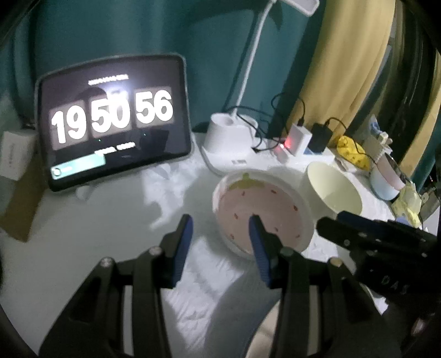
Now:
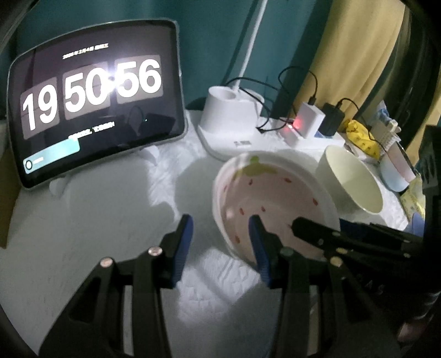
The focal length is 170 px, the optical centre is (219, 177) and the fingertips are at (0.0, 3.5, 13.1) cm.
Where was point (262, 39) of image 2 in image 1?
[256, 71]
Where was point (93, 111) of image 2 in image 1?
[117, 133]
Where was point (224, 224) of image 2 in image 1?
[222, 227]
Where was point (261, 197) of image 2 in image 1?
[252, 206]
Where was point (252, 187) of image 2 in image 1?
[244, 197]
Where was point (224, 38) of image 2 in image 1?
[223, 70]
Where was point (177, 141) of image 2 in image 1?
[184, 160]
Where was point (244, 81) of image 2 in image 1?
[241, 109]
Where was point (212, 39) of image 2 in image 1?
[213, 72]
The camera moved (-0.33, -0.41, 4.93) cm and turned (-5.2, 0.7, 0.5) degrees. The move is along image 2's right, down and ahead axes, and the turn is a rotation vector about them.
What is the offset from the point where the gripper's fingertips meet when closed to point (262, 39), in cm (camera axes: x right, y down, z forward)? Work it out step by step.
Match in image 1: (256, 71)
Lens distortion: too large to triangulate
Estimated depth ~ 18.9 cm
Right of the camera ~ 6.7 cm
Down from the camera ~ -21.4 cm
From the fingertips = (right, down, depth) - fingertips = (6.7, -21.4, 18.9) - (0.0, 3.5, 13.1) = (6.7, -24.9, 5.8) cm
Between the fingers? no
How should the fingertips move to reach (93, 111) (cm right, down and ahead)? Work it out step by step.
Match in image 1: (117, 133)
Lens distortion: too large to triangulate
Estimated depth ~ 14.0 cm
Right of the camera ~ -14.1 cm
Down from the camera ~ -7.4 cm
From the fingertips = (right, down, depth) - fingertips = (-14.1, -7.4, 14.0) - (0.0, 3.5, 13.1) = (-14.1, -10.9, 0.9) cm
Between the fingers? no
